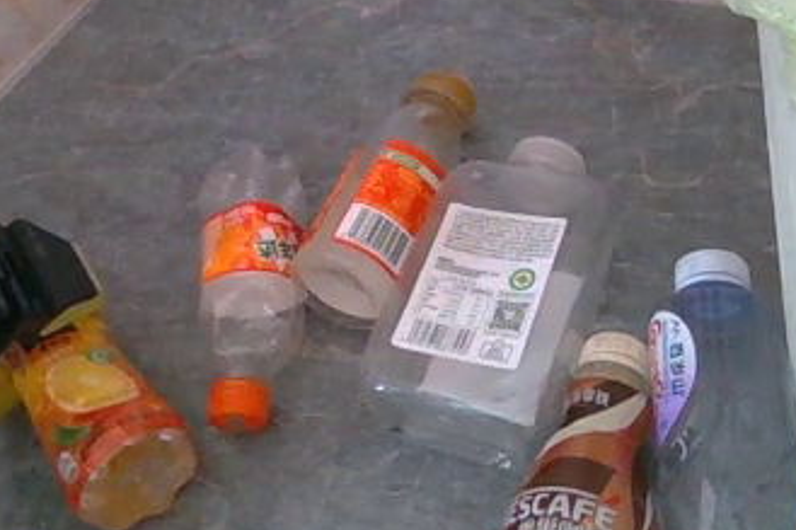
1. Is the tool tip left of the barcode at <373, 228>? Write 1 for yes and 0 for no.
1
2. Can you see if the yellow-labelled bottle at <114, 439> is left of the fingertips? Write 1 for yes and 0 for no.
1
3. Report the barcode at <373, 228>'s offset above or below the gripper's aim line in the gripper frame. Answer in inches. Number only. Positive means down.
6.6
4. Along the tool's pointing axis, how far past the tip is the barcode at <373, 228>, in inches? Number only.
13.2
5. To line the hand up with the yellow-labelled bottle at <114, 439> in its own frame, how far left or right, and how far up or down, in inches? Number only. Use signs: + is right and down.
(-3.9, 9.3)
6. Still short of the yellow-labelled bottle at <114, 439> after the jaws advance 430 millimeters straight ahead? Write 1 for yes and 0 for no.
0
